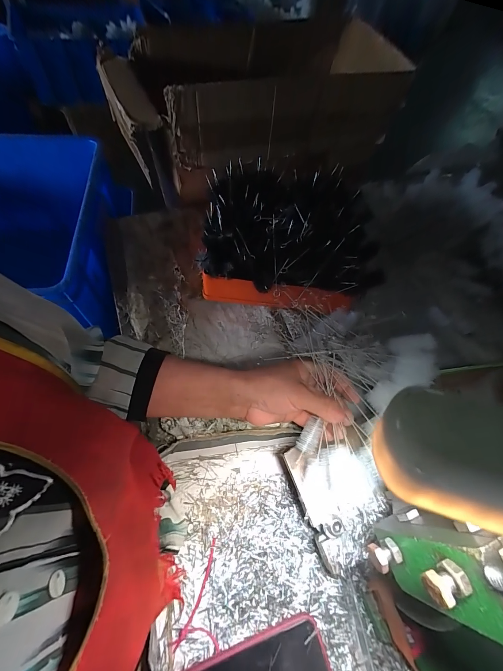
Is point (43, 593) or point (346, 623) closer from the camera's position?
point (43, 593)

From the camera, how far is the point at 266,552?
1.063 feet

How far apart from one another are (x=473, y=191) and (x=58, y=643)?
82.3 cm

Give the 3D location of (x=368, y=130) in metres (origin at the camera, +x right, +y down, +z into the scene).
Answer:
(0.246, -0.433, 0.600)

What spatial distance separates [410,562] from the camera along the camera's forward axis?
178mm

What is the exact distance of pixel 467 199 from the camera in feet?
1.879

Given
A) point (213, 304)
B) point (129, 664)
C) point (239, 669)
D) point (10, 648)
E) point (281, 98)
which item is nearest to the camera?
point (10, 648)

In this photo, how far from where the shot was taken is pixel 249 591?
0.310m

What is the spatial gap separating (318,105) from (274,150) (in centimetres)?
11.1

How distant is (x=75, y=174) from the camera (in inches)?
25.83

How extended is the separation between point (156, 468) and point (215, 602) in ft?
0.519

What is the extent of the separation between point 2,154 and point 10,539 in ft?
2.775

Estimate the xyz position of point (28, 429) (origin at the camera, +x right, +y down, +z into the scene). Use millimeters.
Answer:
(-134, 56, 171)

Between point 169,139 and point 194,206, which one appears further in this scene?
point 194,206

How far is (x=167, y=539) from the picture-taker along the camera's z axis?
270 millimetres

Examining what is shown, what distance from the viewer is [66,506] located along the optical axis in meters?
0.182

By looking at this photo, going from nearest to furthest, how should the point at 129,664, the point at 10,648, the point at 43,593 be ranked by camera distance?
1. the point at 10,648
2. the point at 43,593
3. the point at 129,664

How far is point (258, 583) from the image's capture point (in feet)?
1.025

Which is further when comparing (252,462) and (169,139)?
(169,139)

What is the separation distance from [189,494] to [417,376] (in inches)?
11.91

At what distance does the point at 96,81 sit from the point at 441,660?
1.994 meters

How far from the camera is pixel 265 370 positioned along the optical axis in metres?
0.304

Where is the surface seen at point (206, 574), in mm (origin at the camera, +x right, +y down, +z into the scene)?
(-51, 265, 316)
